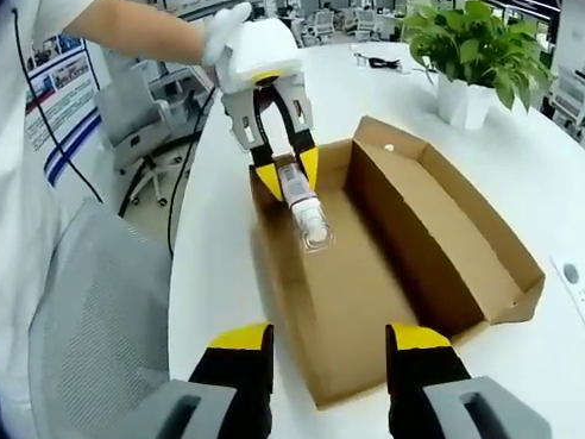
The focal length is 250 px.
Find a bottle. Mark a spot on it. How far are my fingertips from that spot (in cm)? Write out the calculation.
Where the fingertips would meet: at (350, 317), depth ≈ 12.8 cm
Bottle: at (316, 234), depth ≈ 20.9 cm
Forward = object depth - fingertip depth = 20.9 - 12.8 = 8.1 cm
Right of the fingertips ≈ -2.2 cm
Down from the fingertips ≈ -3.9 cm
Straight-line distance = √(forward² + right² + down²) = √(8.1² + (-2.2)² + (-3.9)²) = 9.3 cm
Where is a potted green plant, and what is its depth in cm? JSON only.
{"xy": [485, 58], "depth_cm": 37.0}
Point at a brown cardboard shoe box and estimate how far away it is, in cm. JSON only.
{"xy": [421, 252], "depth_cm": 25.5}
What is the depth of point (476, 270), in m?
0.221
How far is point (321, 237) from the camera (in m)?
0.210
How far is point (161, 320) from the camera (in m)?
0.269
